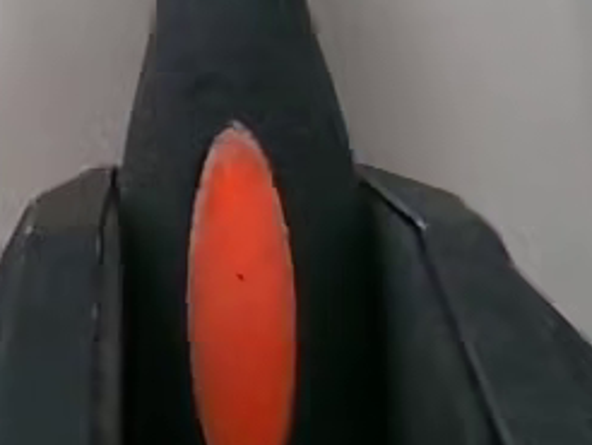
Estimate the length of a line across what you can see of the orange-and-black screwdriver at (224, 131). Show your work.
True size ≈ 1.9 cm
Opposite edges: (128, 132), (344, 131)
Apparent size = √((344 − 128)² + (132 − 131)²) = 216 px
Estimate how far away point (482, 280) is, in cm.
7.0
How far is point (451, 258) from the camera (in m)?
0.072
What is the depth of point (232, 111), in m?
0.082
